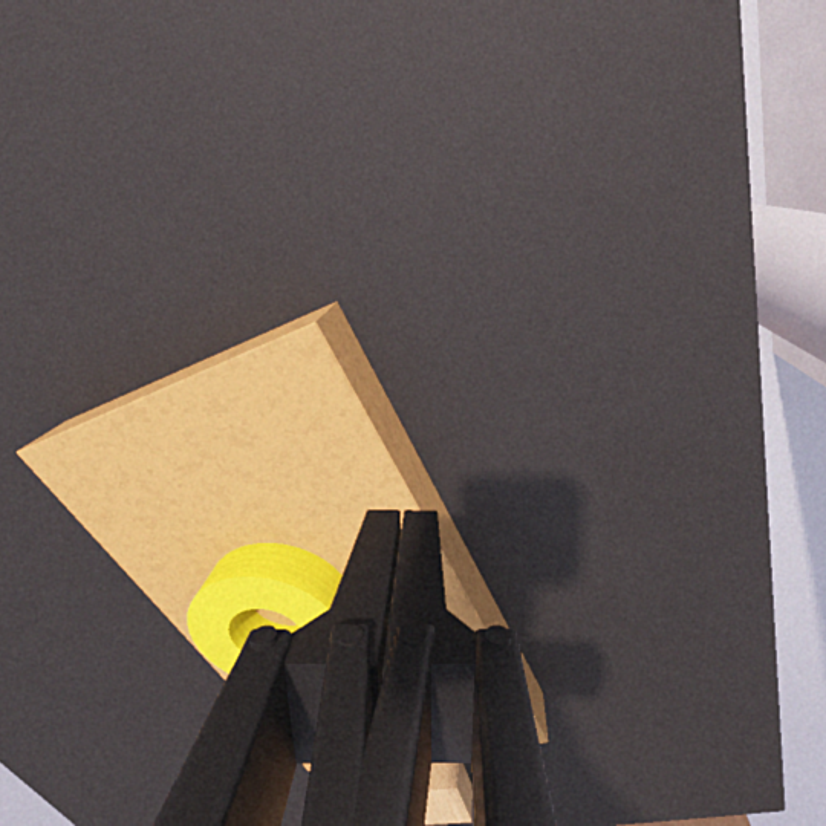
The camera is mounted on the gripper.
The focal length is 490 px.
**Question:** In your own frame, how far and which ways do you need to move to touch the block located at column 448, row 794?
**Answer:** right by 1.5 cm, down by 23.4 cm, forward by 8.9 cm

**Question:** Camera frame question: should the TCP go up or down to point at the roll of tape located at column 257, row 585?
**Answer:** down

**Question:** The box located at column 253, row 470 within 5 cm of the fingers' ends?
**Answer:** no

